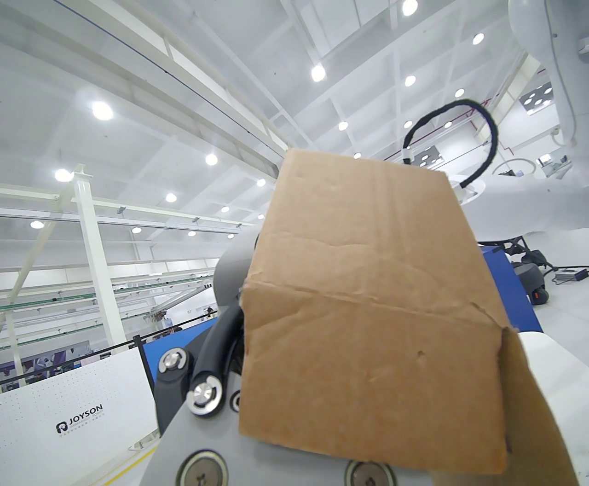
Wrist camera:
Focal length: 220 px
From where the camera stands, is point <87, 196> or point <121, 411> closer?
point <121, 411>
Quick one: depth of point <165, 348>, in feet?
8.9
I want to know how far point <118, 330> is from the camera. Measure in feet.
8.4
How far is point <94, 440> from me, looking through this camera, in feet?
5.9
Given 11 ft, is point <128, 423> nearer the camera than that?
Yes
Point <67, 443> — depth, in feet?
5.4
